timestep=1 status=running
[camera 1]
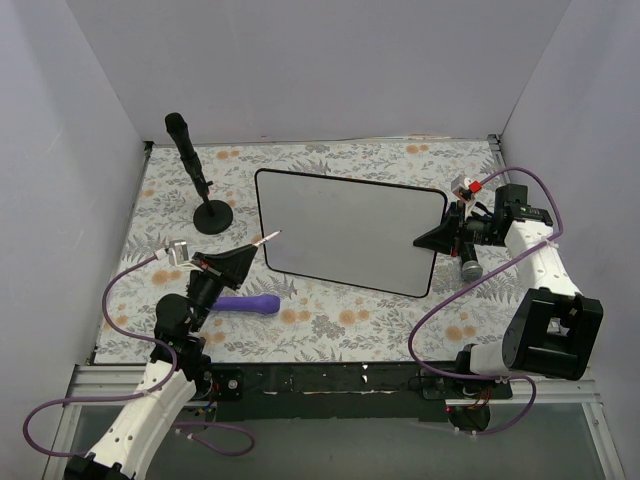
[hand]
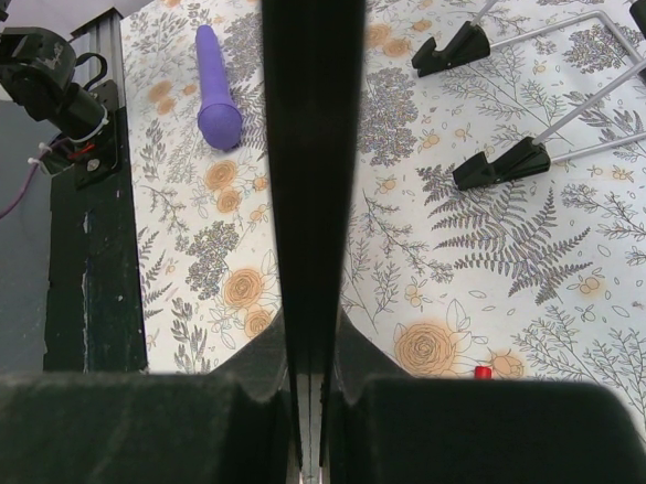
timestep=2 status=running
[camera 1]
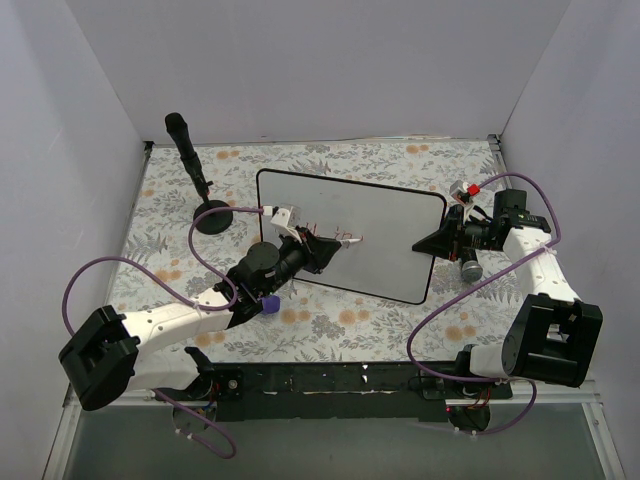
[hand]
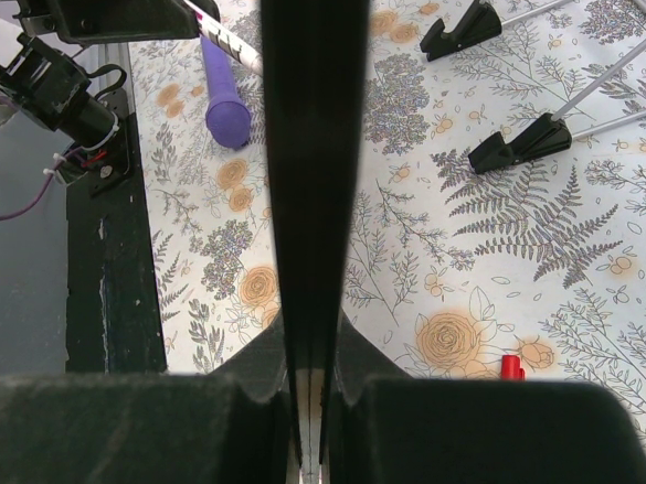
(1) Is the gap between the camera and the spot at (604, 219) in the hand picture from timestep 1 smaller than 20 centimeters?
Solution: No
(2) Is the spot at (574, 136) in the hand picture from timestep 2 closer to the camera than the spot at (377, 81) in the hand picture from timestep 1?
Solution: Yes
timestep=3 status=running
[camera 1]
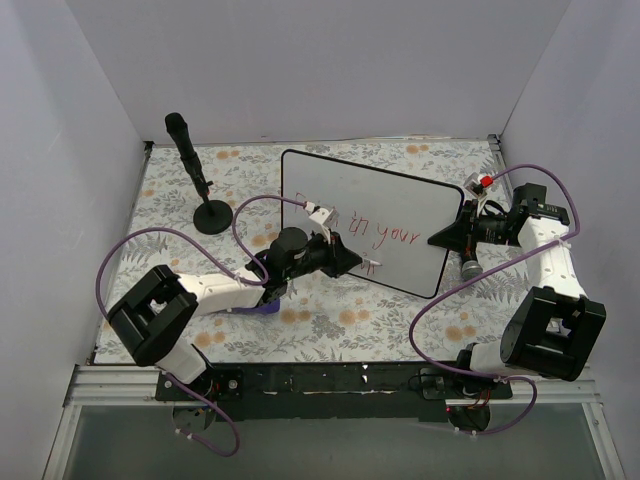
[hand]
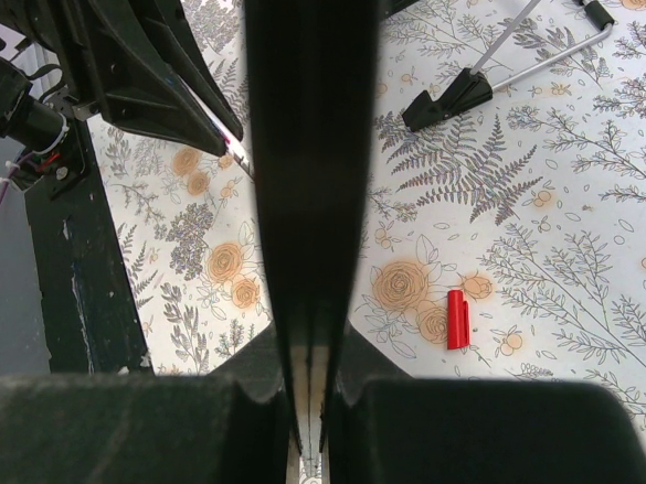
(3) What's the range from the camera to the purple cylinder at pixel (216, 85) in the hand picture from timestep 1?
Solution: 49.1 centimeters
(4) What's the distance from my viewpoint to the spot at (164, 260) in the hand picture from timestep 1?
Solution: 44.5 centimeters
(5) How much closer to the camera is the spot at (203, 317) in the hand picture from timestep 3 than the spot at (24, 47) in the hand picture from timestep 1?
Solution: 8.4 centimeters
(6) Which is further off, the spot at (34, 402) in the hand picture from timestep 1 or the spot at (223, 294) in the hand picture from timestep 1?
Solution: The spot at (223, 294) in the hand picture from timestep 1
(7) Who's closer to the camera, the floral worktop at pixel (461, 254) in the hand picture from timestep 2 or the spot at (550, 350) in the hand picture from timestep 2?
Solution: The spot at (550, 350) in the hand picture from timestep 2
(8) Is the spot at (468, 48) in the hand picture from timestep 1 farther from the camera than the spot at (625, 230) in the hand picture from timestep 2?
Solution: Yes
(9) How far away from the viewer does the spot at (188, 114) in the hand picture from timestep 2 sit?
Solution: 55.7 centimeters
